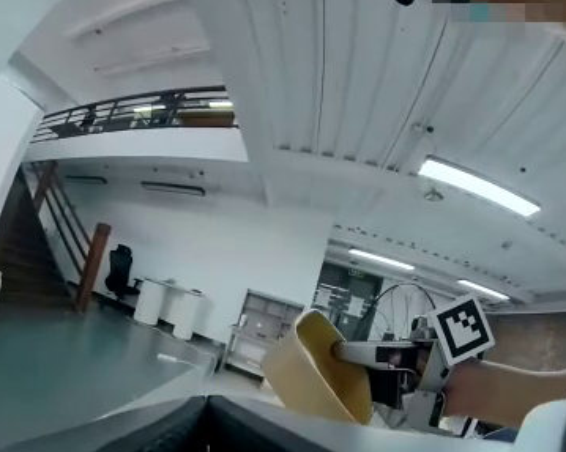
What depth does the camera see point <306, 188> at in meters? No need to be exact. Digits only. 3.6
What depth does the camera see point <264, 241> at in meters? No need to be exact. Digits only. 3.9
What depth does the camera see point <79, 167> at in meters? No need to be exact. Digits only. 3.8
